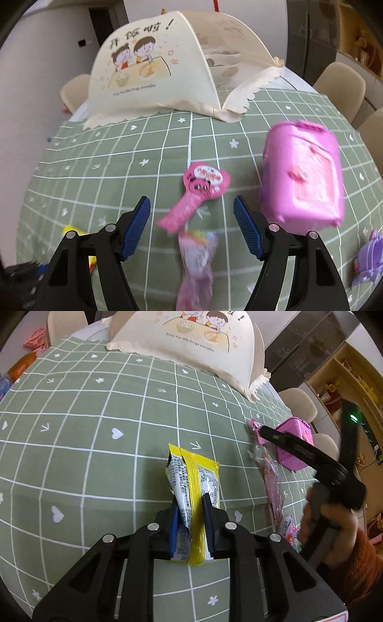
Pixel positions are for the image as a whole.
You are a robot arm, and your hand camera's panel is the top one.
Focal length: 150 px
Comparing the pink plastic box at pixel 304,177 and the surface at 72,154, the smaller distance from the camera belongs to the pink plastic box at pixel 304,177.
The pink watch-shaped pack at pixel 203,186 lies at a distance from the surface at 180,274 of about 9.7 centimeters.
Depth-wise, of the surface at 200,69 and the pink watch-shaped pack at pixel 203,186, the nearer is the pink watch-shaped pack at pixel 203,186.
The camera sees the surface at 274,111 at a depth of 24.7 centimeters.
